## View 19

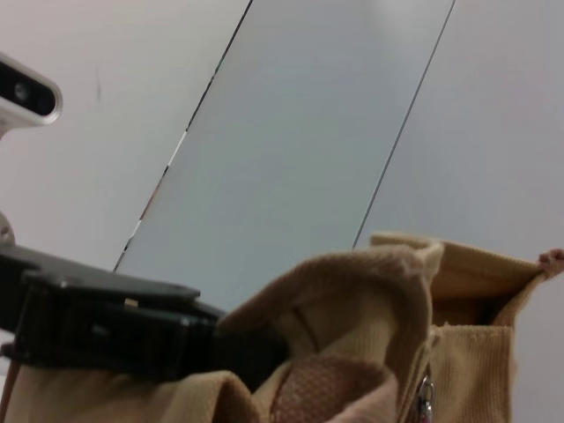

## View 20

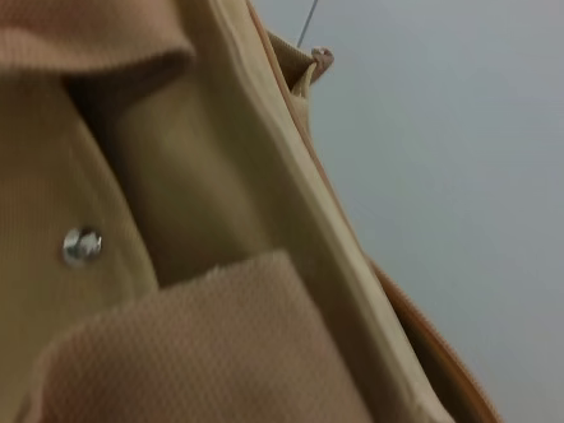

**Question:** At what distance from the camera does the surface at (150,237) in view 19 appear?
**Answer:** 84 centimetres

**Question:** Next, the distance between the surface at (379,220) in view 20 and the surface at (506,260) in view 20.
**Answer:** 10 centimetres

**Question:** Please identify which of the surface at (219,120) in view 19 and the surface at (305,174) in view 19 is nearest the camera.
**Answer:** the surface at (305,174) in view 19

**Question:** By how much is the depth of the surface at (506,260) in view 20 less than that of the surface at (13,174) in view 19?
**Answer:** 19 centimetres

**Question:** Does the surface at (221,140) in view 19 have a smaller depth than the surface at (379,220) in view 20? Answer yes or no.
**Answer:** no

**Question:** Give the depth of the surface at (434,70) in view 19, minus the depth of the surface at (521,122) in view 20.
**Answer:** 11 centimetres

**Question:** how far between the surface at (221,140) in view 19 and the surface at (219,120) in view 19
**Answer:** 4 centimetres

